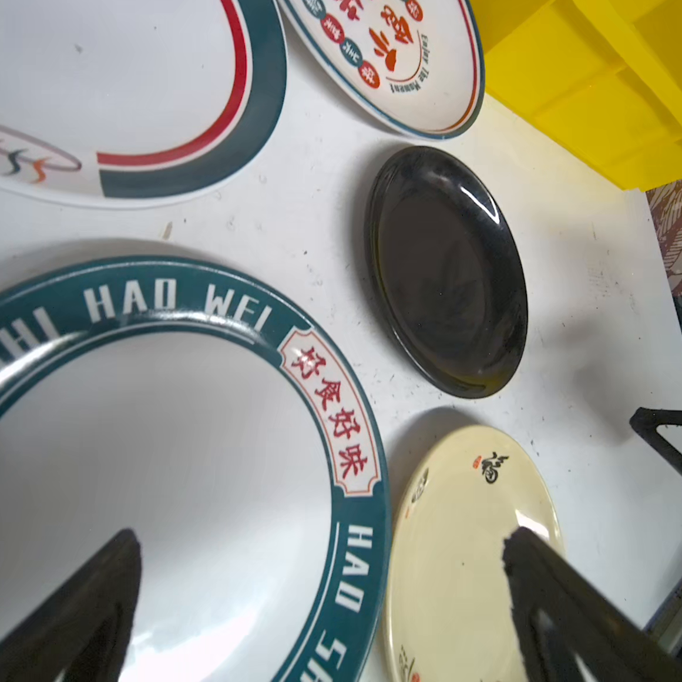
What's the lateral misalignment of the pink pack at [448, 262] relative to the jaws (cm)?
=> I can't tell, because I don't see any pink pack.
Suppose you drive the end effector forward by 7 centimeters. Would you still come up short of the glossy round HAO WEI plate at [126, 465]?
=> Nope.
